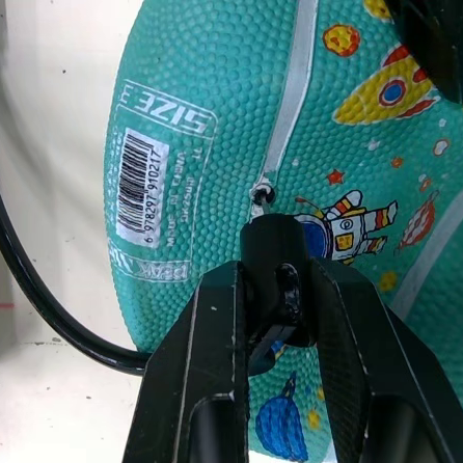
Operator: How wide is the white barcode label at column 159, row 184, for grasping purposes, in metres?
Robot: Best guess: 0.012 m.
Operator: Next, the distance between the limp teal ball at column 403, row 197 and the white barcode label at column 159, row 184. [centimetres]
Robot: Roughly 6.8 cm in a straight line.
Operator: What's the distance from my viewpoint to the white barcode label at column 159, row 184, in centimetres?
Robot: That's 10.9 cm.
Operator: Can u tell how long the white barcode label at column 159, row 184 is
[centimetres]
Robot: About 3.1 cm, I think.
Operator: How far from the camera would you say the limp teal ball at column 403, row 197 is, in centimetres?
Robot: That's 11.4 cm.
